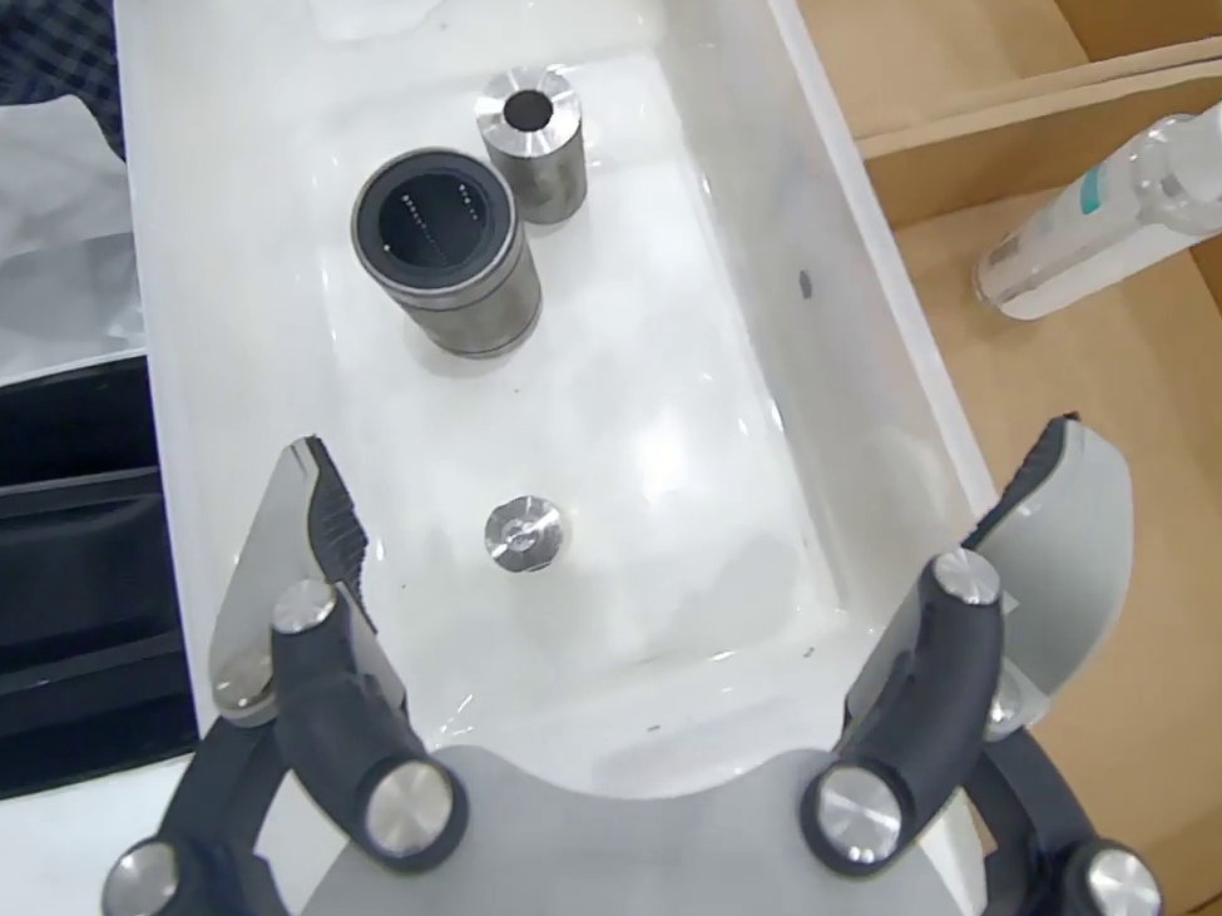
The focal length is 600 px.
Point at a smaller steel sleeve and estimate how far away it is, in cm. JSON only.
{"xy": [532, 148], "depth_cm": 21.3}
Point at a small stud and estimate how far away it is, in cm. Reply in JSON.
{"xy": [527, 535], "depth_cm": 19.0}
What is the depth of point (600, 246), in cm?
26.1
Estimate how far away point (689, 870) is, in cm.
5.4
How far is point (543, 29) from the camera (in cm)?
25.7
